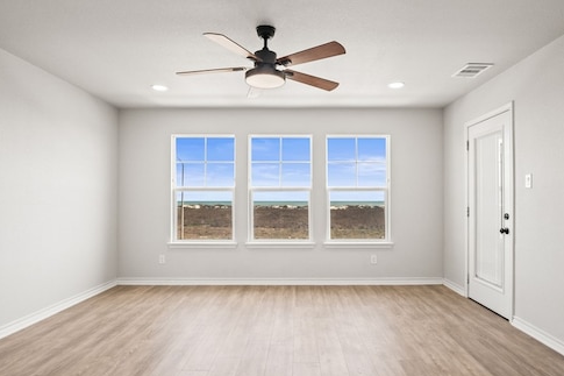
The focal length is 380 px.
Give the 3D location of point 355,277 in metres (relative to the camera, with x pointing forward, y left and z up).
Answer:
(5.47, -1.06, -1.29)

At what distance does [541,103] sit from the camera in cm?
331

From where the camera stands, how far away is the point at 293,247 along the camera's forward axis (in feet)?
18.1

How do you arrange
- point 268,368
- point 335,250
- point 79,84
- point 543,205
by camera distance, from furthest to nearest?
point 335,250 > point 79,84 > point 543,205 > point 268,368

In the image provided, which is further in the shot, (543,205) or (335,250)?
(335,250)

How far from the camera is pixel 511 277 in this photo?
3704 mm

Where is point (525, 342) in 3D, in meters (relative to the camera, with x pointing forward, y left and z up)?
(3.19, -2.08, -1.32)

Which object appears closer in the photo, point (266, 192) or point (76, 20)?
point (76, 20)

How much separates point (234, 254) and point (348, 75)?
2963mm

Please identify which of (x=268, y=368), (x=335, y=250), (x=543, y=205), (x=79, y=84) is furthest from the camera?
(x=335, y=250)

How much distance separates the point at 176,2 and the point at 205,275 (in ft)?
12.7

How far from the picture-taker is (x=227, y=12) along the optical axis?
272 centimetres

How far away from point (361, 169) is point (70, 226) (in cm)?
381

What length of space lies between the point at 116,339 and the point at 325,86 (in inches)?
112

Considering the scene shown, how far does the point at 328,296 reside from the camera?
4.82m

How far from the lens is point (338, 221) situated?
23.7ft

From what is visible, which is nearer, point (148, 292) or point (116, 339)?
point (116, 339)

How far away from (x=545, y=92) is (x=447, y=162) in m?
2.20

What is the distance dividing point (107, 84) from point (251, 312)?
3.07 m

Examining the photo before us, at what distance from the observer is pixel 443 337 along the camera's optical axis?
333cm

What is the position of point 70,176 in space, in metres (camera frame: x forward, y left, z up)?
(4.53, 2.46, 0.13)

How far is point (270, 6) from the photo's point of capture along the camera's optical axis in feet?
8.61

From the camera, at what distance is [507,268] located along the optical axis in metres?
3.76
